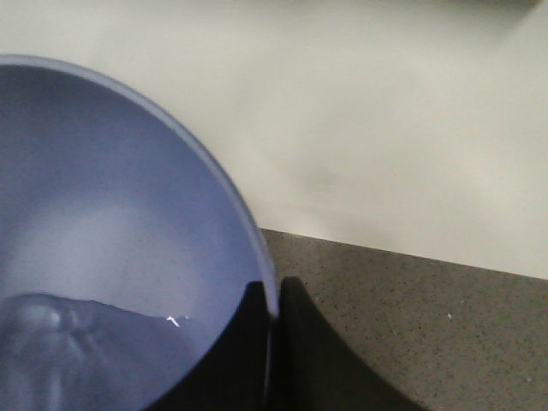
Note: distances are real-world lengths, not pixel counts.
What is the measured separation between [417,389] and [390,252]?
0.137m

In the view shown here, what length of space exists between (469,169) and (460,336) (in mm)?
155

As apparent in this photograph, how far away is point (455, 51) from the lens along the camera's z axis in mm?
284

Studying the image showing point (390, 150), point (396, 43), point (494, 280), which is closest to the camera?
point (396, 43)

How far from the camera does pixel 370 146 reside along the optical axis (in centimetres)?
35.3

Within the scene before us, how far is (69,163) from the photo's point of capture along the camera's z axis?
0.533 feet

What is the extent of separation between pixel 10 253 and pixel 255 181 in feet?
0.809

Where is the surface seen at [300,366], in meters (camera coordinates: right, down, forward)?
(0.004, 0.030, 0.075)

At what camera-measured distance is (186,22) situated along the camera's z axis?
288 mm

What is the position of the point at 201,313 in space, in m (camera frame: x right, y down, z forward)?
(-0.028, 0.043, 0.155)

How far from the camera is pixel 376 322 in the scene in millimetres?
398

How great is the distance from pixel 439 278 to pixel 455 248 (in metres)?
0.040

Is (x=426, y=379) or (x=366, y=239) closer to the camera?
(x=426, y=379)

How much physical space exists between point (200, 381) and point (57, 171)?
128 mm

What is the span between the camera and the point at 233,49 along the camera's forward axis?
0.983 ft

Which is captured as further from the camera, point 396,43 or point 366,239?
point 366,239

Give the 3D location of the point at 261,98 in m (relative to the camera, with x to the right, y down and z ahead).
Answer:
(-0.012, -0.077, 0.329)

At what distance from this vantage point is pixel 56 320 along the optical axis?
17.7 centimetres

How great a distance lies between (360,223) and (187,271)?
0.980ft

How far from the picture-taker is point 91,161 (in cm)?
16.1

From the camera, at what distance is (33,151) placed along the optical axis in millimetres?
159

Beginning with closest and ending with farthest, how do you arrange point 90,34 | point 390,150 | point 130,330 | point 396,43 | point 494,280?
point 130,330, point 396,43, point 90,34, point 390,150, point 494,280

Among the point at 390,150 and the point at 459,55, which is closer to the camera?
the point at 459,55
